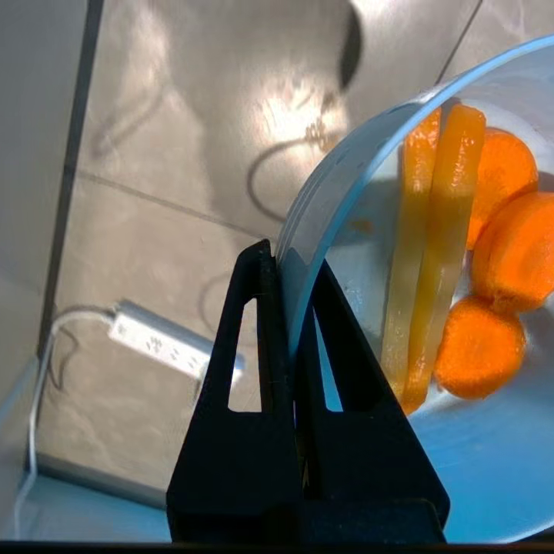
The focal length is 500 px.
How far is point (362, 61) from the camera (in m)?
0.547
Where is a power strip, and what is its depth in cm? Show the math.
Position in the image: (152, 335)
Edges: (152, 358), (169, 321)
Span in pixels = √((169 - 152)² + (358 - 321)²) = 41 px
Actual span ≈ 6.3 cm
Distance from the camera = focal length × actual span / span in pixels = 500 × 6.3 / 41 = 76.8 cm
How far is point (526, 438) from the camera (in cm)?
14.7
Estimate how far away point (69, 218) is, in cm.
69.1
